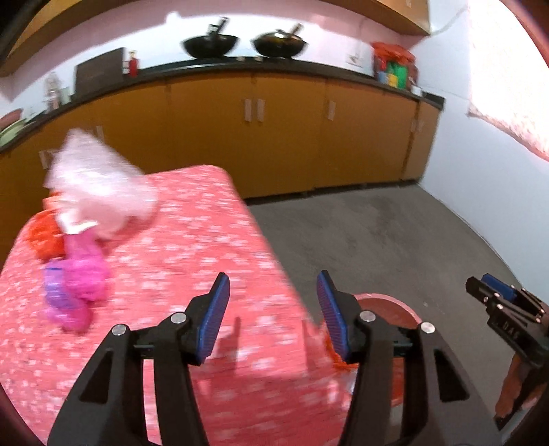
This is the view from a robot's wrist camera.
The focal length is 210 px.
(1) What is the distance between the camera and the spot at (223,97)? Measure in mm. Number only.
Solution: 785
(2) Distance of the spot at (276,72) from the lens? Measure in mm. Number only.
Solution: 778
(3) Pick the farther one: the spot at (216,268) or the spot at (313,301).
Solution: spot at (313,301)
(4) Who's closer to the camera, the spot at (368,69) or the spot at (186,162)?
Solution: spot at (186,162)
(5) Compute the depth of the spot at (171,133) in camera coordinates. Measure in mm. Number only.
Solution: 801
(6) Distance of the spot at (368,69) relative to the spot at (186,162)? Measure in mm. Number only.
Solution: 1676
